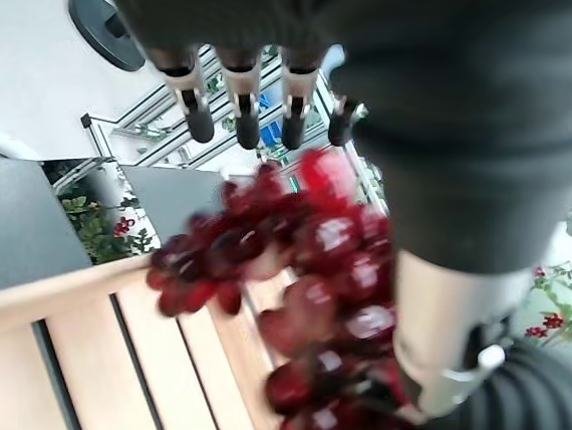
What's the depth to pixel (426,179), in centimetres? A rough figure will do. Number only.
6
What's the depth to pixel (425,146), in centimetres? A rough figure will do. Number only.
6
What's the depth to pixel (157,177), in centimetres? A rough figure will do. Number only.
53
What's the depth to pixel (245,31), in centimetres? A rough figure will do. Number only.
7
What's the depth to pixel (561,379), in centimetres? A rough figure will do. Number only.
12
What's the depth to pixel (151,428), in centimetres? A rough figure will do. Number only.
30
